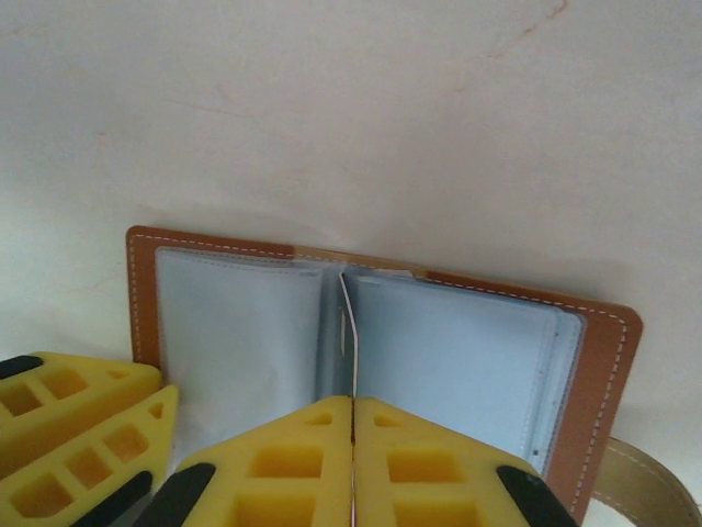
Q1. For the spot at [168, 350] and the spot at [59, 408], how much farther from the camera is the first?
(a) 0.017 m
(b) 0.006 m
(c) 0.030 m
(d) 0.010 m
A1. (c)

Q2. Give me the range from the camera to the spot at [448, 247].
(a) 0.091 m
(b) 0.131 m
A2. (b)

Q3. What's the difference between how far the spot at [24, 329] is and how far the spot at [58, 437] is from the camera?
(a) 0.107 m
(b) 0.051 m
A3. (b)

Q4. At what distance from the camera does the spot at [269, 430] appear?
(a) 0.031 m
(b) 0.048 m
(c) 0.020 m
(d) 0.074 m
A4. (d)

